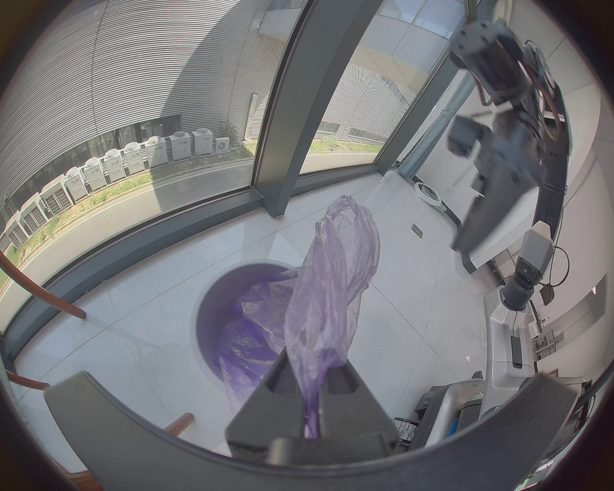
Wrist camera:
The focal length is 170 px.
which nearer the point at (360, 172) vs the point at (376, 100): The point at (376, 100).
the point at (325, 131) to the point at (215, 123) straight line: 547 mm.
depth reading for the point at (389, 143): 1389 mm.
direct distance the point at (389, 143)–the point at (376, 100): 771 mm.
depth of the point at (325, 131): 729 mm.
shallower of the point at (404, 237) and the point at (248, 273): The point at (248, 273).
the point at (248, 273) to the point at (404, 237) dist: 1049 mm.
